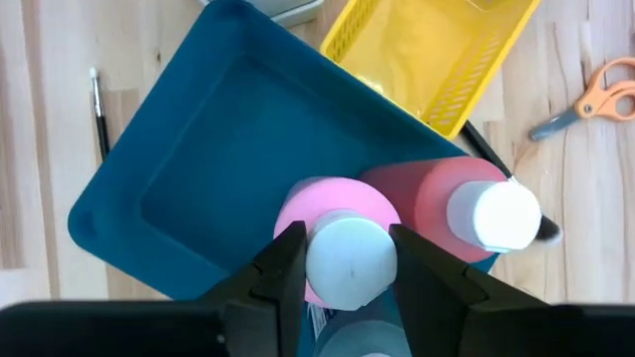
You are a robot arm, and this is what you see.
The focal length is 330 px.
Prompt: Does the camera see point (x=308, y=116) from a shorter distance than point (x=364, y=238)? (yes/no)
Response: No

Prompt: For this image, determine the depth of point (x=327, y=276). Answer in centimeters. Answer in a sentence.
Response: From where the picture was taken, point (x=327, y=276) is about 9.2 cm away.

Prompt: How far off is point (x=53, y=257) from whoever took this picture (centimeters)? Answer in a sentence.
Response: From the viewpoint of this photo, point (x=53, y=257) is 26.2 cm away.

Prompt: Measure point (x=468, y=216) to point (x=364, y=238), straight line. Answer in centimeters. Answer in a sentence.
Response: The estimated distance from point (x=364, y=238) to point (x=468, y=216) is 5.3 cm.

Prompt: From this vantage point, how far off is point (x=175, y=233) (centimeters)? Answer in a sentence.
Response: As far as I can tell, point (x=175, y=233) is 27.0 cm from the camera.

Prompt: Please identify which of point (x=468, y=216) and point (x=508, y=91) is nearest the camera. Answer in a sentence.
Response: Of point (x=508, y=91) and point (x=468, y=216), the one nearer the lens is point (x=468, y=216).

